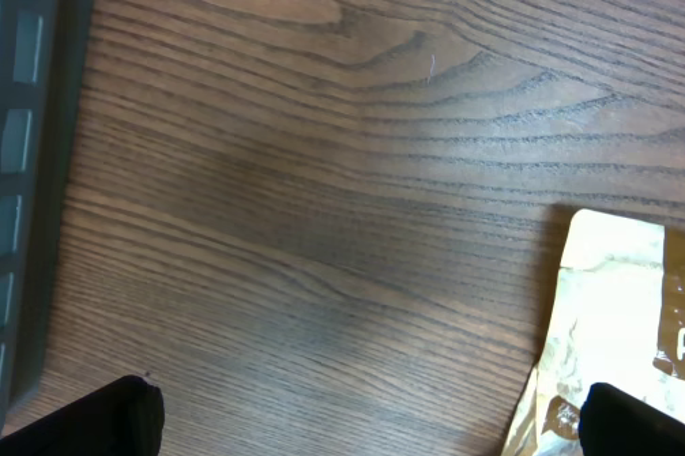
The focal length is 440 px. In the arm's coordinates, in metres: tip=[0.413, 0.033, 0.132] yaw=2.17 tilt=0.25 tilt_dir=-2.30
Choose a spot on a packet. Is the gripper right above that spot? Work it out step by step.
Packet: at (674, 327)
Going straight down, the gripper lands at: (381, 254)
Gap right in the picture ≈ 0.133 m
Gap up in the picture ≈ -0.023 m
Picture right, in the arm's axes = (cos(yaw), sin(yaw)) = (cos(2.17), sin(2.17)) = (-0.564, 0.826)
Picture up, in the arm's axes = (-sin(yaw), cos(yaw)) = (-0.826, -0.564)
Move = gap right × picture right + gap up × picture up = 0.133 × (-0.564, 0.826) + (-0.023) × (-0.826, -0.564) = (-0.056, 0.123) m
New position = tip + move = (0.413, 0.033) + (-0.056, 0.123) = (0.357, 0.156) m
Distance to move = √((-0.056)² + 0.123²) = 0.135 m
Lined up (within 0.02 m)? 0.135 ≥ 0.02, so no
